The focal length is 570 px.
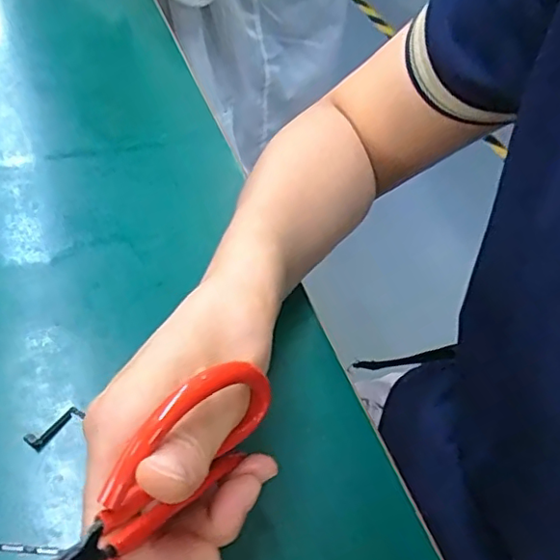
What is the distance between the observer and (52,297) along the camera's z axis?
1.065 ft

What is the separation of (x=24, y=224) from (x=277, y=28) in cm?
58.5

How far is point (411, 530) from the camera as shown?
27.4 cm

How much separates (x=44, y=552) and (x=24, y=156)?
296mm

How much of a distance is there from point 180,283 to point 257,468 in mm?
158

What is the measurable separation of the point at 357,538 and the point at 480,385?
0.12 meters

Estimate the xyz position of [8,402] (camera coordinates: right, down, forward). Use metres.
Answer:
(-0.145, 0.065, 0.274)

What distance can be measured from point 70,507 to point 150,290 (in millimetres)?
143

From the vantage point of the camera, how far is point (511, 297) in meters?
0.30

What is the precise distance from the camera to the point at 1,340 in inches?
11.69

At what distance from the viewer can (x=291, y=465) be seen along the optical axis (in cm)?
26.7

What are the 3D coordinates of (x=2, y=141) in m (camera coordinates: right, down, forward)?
(-0.215, -0.105, 0.420)

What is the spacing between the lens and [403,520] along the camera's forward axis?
27.6cm

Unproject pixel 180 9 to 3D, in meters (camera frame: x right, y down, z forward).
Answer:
(-0.133, -0.326, 0.744)

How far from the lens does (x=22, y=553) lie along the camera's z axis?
8.79 inches

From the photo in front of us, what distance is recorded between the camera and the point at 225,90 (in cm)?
84.3

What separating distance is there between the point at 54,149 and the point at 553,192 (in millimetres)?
319

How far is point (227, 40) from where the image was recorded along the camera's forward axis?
2.677ft
